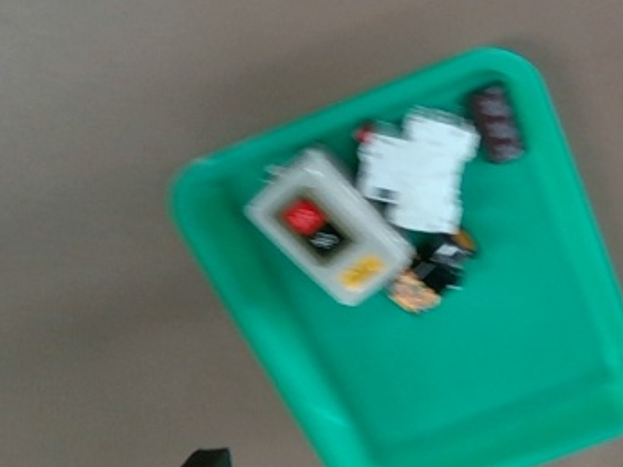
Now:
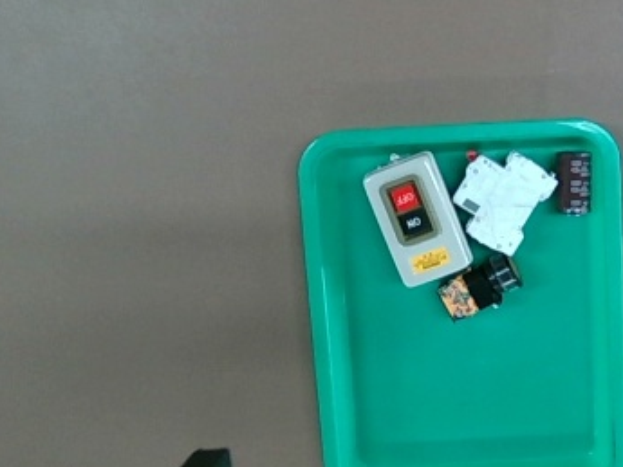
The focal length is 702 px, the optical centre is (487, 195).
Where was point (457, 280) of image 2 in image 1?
[402, 275]
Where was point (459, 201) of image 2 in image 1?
[370, 193]
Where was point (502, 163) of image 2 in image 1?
[403, 132]
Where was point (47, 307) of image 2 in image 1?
out of view
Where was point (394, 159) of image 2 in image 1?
[274, 173]
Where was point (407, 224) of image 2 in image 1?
[318, 245]
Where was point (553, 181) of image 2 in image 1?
[470, 134]
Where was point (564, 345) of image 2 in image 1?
[548, 292]
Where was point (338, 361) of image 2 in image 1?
[311, 390]
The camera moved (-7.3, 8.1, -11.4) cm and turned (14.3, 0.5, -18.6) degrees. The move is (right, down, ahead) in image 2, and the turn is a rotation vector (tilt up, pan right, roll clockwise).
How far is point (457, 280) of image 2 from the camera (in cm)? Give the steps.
In image 1: (402, 275)
Lens distortion: small
With the camera's turn undone = (402, 275) rotated by (-14.3, -0.5, 18.6) degrees = (339, 423)
Parallax in y = 423 - 280 = 143 px
Pixels from centre = 423 - 195 = 228 px
Depth = (focal length × move down - pixels from centre × move ahead) / parallax = (702 × 8.1 - 228 × (-11.4)) / 143 = (5686.2 - (-2599.2)) / 143 = 8285.4 / 143 = 57.9 cm
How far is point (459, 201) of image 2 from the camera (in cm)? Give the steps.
In image 1: (370, 193)
Lens distortion: small
With the camera's turn undone = (370, 193) rotated by (-14.3, -0.5, 18.6) degrees = (339, 329)
Parallax in y = 329 - 201 = 128 px
Pixels from centre = 329 - 195 = 134 px
Depth = (focal length × move down - pixels from centre × move ahead) / parallax = (702 × 8.1 - 134 × (-11.4)) / 128 = (5686.2 - (-1527.6)) / 128 = 7213.8 / 128 = 56.4 cm
